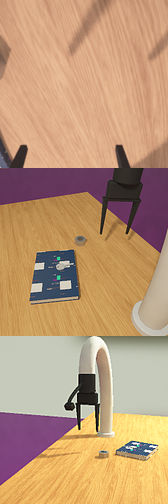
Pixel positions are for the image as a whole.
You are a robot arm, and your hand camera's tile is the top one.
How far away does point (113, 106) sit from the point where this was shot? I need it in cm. 21.5 cm
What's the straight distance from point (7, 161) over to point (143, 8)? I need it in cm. 31.9 cm
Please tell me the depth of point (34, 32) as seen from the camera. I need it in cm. 17.6 cm
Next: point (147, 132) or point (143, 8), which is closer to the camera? point (143, 8)
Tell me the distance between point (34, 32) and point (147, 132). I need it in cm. 20.8 cm
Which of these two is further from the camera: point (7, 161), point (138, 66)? point (7, 161)
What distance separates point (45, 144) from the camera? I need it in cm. 25.0 cm
